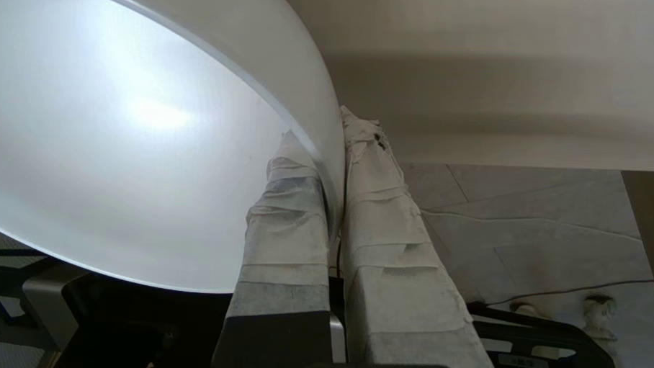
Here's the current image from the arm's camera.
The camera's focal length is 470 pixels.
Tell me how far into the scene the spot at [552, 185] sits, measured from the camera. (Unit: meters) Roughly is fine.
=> approx. 1.68 m
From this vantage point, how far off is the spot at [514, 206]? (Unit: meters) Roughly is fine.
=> approx. 1.80 m
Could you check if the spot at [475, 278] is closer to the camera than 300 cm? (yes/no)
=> yes
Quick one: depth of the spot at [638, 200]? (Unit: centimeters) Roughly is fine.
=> approx. 58 cm
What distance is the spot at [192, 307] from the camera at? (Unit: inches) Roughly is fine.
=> approx. 18 in
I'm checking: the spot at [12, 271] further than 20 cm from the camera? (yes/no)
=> yes
